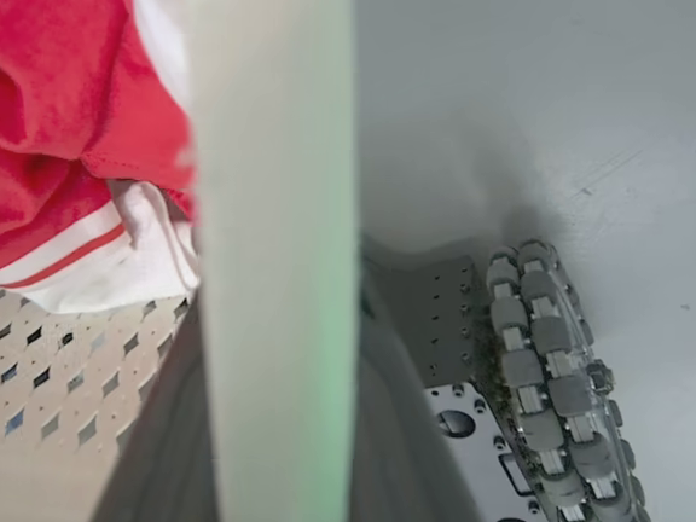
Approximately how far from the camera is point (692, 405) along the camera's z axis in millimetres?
469

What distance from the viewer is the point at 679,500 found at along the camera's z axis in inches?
20.43

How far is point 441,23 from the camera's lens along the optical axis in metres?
0.347

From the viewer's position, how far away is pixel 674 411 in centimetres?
47.3

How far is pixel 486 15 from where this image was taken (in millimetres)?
342

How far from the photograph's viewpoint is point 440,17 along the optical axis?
346mm
